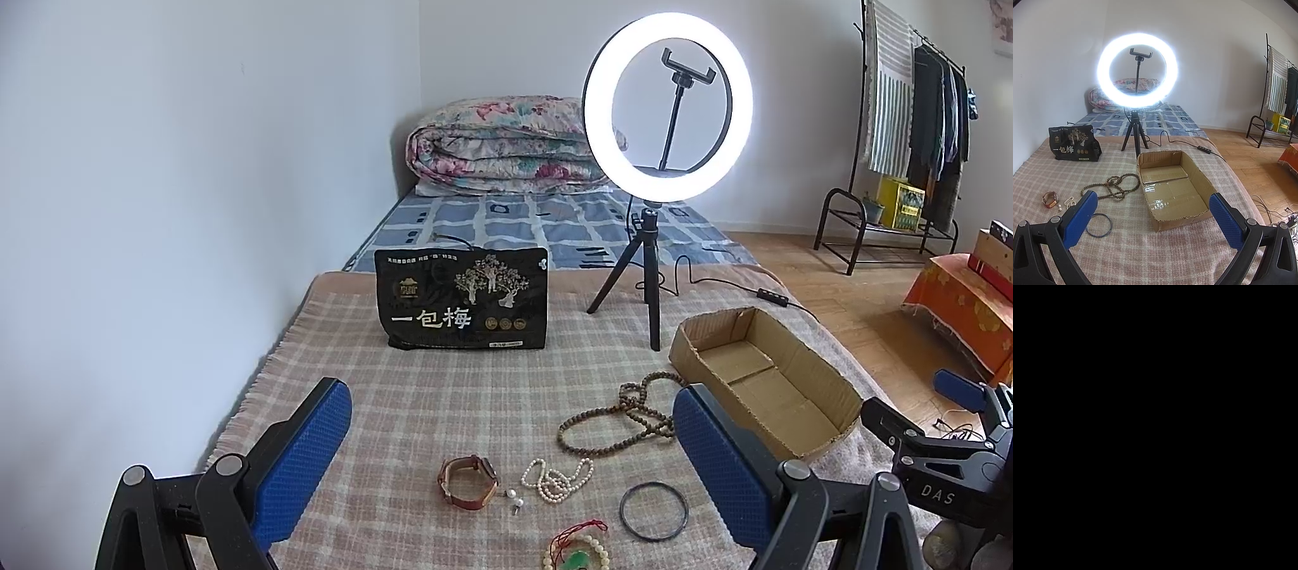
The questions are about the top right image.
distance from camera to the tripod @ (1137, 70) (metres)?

0.398 metres

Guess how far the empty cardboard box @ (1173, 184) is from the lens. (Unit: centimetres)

40.8 centimetres

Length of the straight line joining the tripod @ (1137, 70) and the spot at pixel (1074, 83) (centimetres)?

85.9 centimetres

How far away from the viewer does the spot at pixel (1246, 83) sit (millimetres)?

1575 millimetres

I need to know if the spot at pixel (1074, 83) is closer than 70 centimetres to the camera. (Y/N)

N

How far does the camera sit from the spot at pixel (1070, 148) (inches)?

19.0 inches

